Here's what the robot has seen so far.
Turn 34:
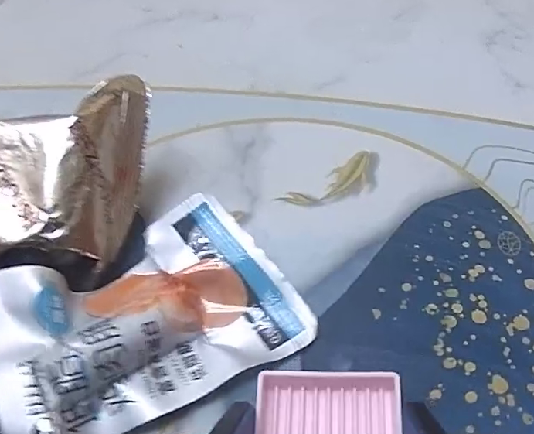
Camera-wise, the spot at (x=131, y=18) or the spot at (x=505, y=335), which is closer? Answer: spot at (x=505, y=335)
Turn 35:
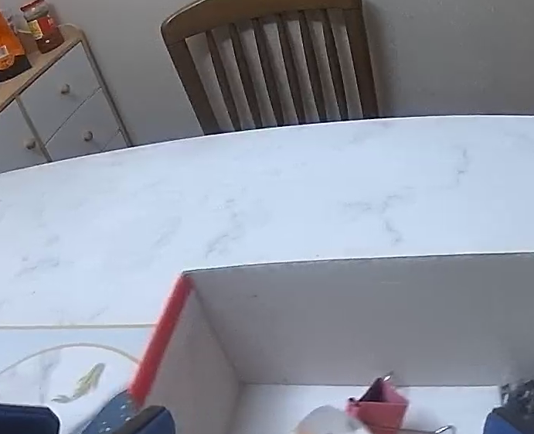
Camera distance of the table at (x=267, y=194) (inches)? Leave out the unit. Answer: 22.3
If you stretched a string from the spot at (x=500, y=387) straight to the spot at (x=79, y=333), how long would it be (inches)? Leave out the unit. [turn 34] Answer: 5.8
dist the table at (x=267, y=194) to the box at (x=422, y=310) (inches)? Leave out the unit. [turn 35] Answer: 11.3
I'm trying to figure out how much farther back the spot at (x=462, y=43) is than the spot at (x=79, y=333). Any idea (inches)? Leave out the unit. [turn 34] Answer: 6.1
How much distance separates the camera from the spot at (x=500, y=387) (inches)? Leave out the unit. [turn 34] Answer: 7.1
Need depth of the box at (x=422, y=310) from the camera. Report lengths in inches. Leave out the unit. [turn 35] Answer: 11.8
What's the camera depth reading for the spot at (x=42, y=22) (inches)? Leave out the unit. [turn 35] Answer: 50.7
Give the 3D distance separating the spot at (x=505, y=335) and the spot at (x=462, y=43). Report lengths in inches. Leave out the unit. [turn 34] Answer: 8.5
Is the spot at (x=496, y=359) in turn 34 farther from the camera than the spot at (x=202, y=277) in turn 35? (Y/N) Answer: N.
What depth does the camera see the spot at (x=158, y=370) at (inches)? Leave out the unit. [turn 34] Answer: 7.5
